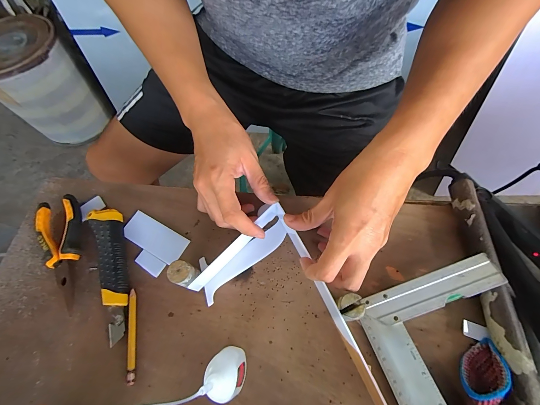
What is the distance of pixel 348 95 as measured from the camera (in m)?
0.415

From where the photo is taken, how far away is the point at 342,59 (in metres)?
0.380

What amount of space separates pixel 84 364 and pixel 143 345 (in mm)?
65

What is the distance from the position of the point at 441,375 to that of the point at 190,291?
0.286 metres

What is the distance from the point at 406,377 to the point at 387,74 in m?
0.416

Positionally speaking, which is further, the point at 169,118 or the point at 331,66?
the point at 169,118

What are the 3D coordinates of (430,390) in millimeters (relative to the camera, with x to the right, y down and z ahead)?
(153, 179, 246)

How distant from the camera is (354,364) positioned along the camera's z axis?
0.275 m

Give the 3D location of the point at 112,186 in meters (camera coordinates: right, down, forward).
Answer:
(-0.232, -0.024, 0.381)

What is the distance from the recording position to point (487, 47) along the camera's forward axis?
24.1 centimetres

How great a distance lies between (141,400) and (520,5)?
52.6 cm

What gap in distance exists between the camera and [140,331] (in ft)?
0.975

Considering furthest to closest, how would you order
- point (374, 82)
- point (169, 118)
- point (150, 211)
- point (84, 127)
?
point (84, 127) → point (169, 118) → point (374, 82) → point (150, 211)

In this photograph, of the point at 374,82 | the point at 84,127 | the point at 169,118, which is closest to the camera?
the point at 374,82

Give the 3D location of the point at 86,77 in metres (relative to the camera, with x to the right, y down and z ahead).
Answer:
(-0.877, -0.597, 1.235)

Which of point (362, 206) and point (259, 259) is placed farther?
point (259, 259)

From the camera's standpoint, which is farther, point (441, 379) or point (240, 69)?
point (240, 69)

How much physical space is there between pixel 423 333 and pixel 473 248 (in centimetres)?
11.4

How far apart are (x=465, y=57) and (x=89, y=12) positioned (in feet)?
4.871

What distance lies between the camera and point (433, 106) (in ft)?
0.792

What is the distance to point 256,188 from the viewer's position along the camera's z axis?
309 mm

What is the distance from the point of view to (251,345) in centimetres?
28.6

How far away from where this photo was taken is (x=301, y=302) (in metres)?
0.304
